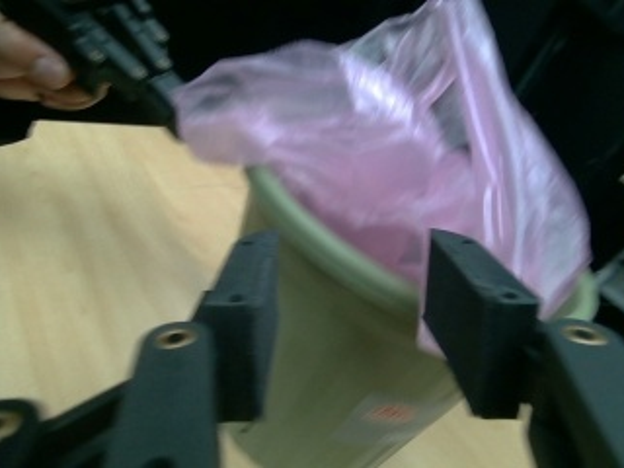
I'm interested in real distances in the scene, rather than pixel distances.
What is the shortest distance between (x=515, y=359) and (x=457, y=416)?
1.181 feet

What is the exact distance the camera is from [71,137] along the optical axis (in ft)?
1.708

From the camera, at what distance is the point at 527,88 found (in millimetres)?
1946

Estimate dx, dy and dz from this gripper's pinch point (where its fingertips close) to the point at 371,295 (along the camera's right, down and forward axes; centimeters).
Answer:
(1.3, 1.8, 5.4)

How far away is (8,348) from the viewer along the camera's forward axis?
29.1 cm

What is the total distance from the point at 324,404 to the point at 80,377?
17.9 cm

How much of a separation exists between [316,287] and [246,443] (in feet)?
0.518

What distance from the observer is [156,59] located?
0.259 metres

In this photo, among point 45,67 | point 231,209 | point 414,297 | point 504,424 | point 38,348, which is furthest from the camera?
point 231,209

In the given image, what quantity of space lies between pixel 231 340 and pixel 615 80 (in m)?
1.919

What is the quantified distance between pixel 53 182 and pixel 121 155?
4.07 inches

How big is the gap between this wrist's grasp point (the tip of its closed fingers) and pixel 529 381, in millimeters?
51

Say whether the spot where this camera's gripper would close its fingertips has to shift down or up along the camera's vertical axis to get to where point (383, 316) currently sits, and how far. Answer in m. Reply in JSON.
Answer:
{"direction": "down", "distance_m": 0.028}

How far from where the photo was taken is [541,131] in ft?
6.142

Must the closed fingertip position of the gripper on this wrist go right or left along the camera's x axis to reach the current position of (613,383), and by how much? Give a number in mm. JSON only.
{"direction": "right", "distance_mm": 31}

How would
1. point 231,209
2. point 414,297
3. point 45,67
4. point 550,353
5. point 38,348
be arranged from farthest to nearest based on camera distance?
point 231,209
point 38,348
point 45,67
point 414,297
point 550,353

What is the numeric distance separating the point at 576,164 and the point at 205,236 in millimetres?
1620

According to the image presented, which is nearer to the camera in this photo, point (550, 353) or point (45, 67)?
point (550, 353)

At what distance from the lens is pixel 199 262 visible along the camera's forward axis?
42.5cm

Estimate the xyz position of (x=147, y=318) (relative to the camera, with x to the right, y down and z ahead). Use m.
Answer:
(-0.135, 0.070, 0.350)

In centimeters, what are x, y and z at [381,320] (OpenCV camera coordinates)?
(2.9, 3.6, 17.8)

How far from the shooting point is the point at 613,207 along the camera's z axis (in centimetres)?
171.9

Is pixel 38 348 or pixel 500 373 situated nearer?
pixel 500 373

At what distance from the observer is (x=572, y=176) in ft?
5.229

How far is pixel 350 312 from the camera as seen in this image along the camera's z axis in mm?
185

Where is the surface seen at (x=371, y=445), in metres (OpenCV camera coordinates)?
(0.035, 0.124, 0.247)

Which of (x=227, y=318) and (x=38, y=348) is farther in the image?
(x=38, y=348)
